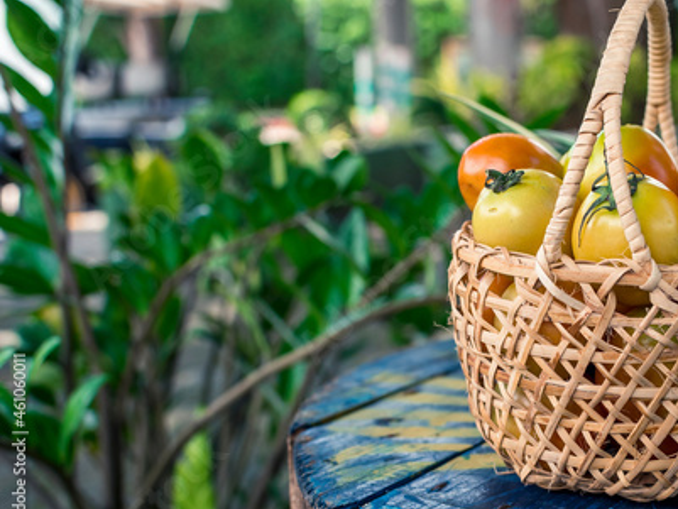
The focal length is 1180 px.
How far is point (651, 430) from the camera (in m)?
0.610
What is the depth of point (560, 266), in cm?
59.2
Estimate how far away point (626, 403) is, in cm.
60.6
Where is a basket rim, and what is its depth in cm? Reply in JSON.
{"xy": [614, 266], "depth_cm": 58.3}
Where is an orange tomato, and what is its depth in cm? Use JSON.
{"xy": [501, 161], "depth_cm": 66.3}
